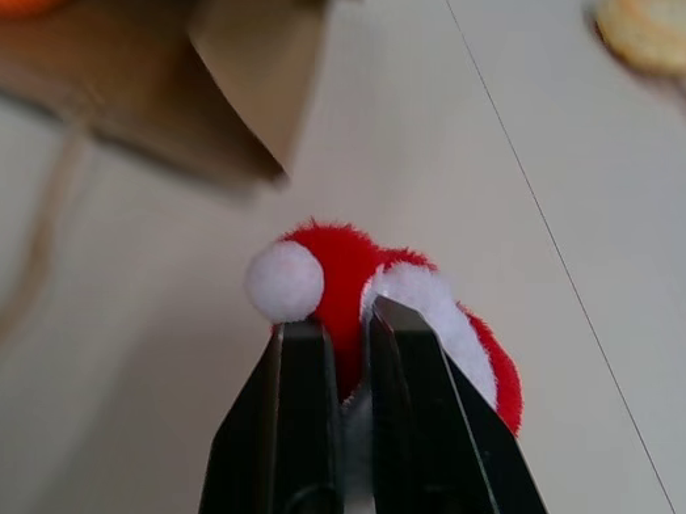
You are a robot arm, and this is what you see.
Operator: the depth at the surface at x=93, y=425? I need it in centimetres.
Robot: 13.9
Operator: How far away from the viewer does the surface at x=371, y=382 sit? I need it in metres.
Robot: 0.082
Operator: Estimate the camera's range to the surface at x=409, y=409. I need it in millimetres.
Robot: 65
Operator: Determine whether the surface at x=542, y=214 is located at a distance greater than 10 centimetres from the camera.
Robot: yes
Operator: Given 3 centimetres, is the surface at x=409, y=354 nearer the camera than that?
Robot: no
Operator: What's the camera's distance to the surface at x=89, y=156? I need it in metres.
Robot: 0.172
